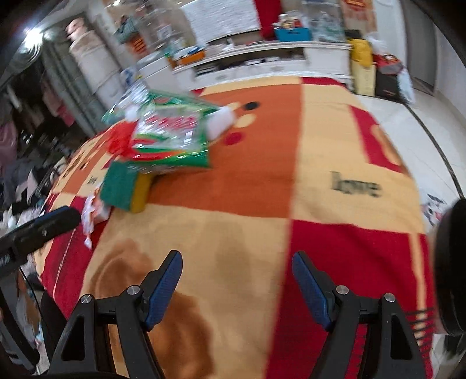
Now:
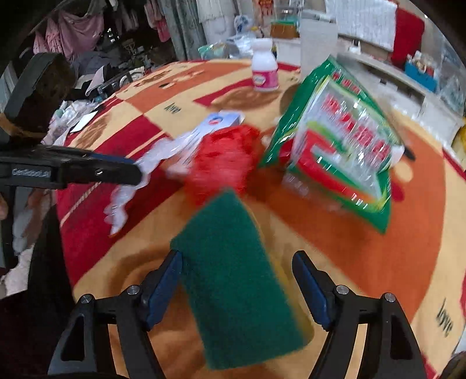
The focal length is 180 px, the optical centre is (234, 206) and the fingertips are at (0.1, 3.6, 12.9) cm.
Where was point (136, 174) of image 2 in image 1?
[76, 216]
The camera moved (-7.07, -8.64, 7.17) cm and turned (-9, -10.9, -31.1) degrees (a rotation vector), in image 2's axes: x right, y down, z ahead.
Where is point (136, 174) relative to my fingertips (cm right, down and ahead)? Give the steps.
Same point in image 1: (76, 216)
Lens distortion: too large to triangulate
Estimated depth ≈ 12.9 cm
Right of the camera ≈ -8.0 cm
Down from the camera ≈ -2.6 cm
Offset = (right, down, depth) - fingertips = (-8.0, -2.6, 12.9) - (0.1, 3.6, 12.9) = (-8.1, -6.2, 0.0) cm
Is that point where the fingertips would close? no
